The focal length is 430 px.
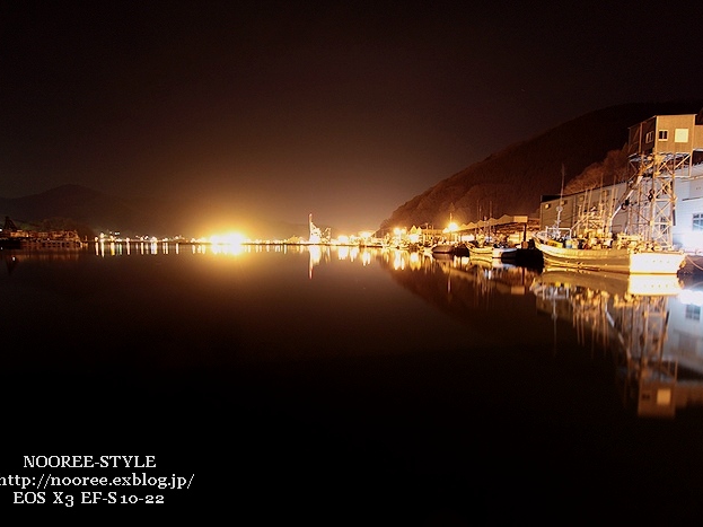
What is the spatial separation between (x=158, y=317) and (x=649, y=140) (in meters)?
27.8

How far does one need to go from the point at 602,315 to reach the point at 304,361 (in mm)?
8587

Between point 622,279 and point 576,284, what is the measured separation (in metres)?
4.17

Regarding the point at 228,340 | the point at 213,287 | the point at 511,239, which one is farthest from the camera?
the point at 511,239

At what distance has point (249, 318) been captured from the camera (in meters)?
11.2

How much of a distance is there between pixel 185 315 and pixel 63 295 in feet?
24.2

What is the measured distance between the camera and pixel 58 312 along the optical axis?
40.7ft

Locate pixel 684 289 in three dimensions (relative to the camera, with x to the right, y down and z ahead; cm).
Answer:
(1360, 106, 1715)

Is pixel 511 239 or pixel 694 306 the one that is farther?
pixel 511 239

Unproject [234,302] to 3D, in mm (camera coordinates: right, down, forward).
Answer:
(-3771, 1271, 13899)

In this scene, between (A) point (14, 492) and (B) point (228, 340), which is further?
(B) point (228, 340)

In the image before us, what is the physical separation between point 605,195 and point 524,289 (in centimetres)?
2902

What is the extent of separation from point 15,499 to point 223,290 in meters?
13.9

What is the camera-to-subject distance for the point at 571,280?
21.6 meters

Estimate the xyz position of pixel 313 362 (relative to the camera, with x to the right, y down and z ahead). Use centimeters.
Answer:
(-64, 165, 713)

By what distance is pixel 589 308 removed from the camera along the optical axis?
40.9 ft

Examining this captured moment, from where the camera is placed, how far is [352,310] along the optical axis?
40.6 ft

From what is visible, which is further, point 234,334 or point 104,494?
point 234,334

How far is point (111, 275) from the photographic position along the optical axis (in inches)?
937

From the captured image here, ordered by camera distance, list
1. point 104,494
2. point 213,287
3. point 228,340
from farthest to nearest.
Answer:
1. point 213,287
2. point 228,340
3. point 104,494

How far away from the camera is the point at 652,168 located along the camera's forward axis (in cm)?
2486

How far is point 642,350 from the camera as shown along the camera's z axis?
7.73 metres

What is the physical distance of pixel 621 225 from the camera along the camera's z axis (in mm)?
37536
